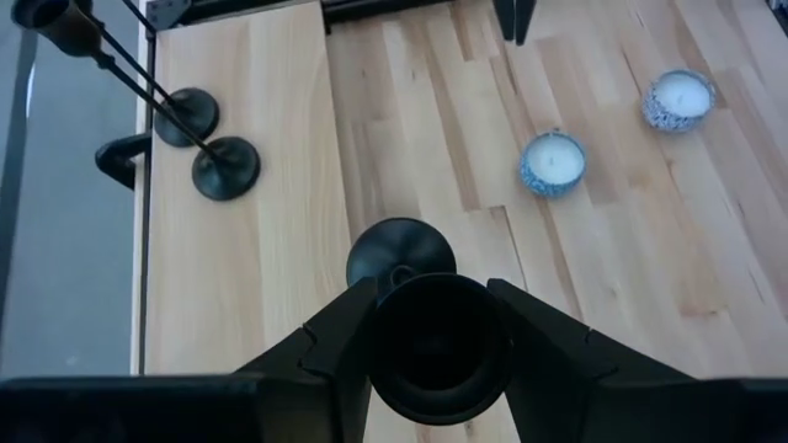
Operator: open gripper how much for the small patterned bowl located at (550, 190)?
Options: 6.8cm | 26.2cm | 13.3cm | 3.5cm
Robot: 6.8cm
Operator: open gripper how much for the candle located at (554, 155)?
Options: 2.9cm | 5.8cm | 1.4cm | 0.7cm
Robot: 5.8cm
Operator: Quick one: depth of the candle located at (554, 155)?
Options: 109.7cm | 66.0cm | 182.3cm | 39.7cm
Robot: 39.7cm
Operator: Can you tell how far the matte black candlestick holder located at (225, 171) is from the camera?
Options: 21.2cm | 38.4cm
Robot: 38.4cm
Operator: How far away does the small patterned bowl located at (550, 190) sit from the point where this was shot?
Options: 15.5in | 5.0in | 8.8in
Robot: 15.5in
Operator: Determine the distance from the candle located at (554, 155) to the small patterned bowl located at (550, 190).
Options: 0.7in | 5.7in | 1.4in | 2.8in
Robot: 1.4in
